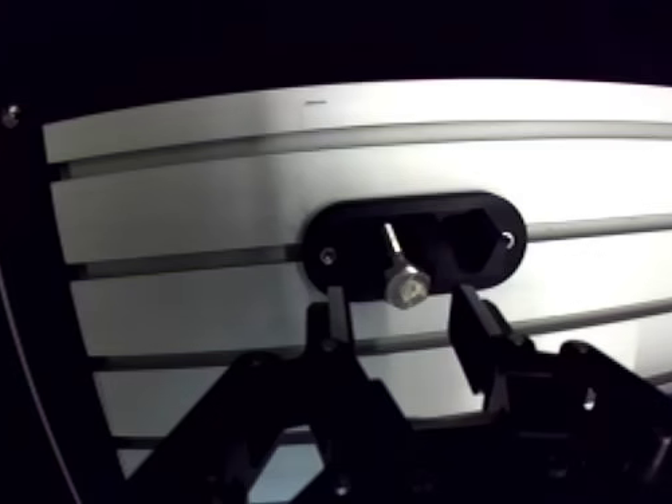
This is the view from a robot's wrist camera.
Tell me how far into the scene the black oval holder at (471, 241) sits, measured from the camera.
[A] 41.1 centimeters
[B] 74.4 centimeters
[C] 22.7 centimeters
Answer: C
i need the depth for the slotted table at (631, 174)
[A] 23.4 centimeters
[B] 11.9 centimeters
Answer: A
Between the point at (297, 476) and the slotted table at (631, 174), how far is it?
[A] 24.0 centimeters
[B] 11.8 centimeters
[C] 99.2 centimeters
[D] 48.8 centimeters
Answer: A
